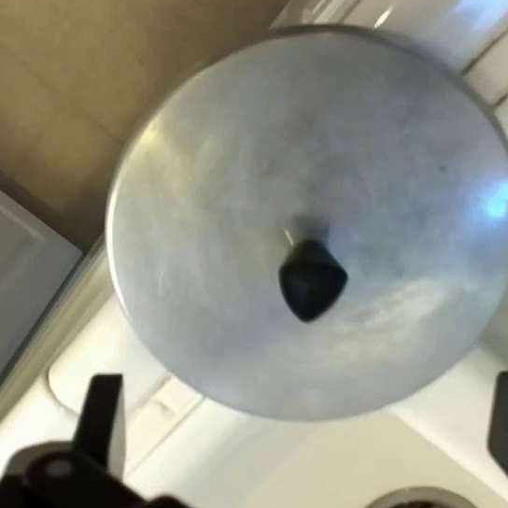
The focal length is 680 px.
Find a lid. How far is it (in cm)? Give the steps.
Position in the image: (314, 223)
Edge pixels: (133, 328), (497, 126)
Size in the image = √((497 - 133)² + (328 - 126)²) = 416 px
Physical size ≈ 14.0 cm
Depth = focal length × physical size / size in the image = 680 × 14.0 / 416 = 22.9 cm
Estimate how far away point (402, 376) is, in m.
0.255
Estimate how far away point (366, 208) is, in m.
0.227
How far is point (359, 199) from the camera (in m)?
0.226
